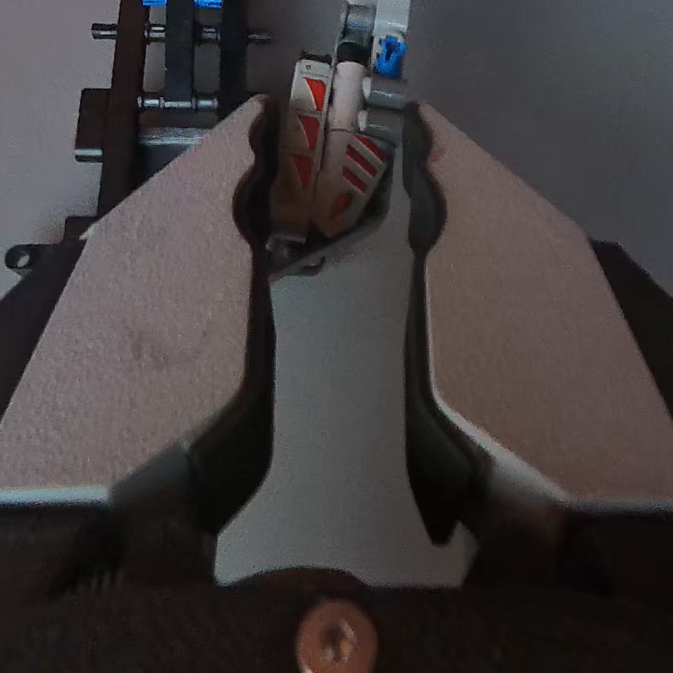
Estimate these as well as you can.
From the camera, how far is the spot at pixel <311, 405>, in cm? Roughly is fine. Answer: Approximately 20 cm.
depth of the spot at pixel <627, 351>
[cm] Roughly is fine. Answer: Approximately 8 cm.
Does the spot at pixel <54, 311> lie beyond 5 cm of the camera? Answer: Yes.
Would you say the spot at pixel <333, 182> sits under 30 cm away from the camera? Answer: Yes.
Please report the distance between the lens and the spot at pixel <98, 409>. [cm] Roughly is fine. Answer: Approximately 8 cm.
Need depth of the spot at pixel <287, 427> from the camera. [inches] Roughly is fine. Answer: Approximately 8 in.
